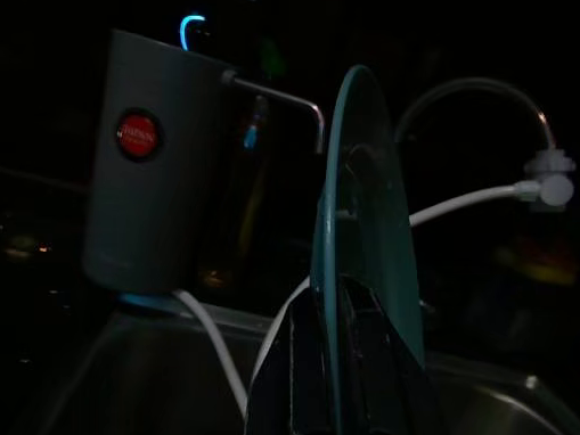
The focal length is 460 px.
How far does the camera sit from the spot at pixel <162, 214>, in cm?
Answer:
The depth is 42.3 centimeters.
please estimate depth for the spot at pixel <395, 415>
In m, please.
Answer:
0.068 meters.
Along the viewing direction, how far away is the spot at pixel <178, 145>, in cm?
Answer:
40.6 centimeters.
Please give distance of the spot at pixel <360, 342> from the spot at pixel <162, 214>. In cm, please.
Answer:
roughly 36.8 centimeters
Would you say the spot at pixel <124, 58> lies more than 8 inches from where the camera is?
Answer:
yes
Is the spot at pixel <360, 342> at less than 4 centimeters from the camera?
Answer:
no
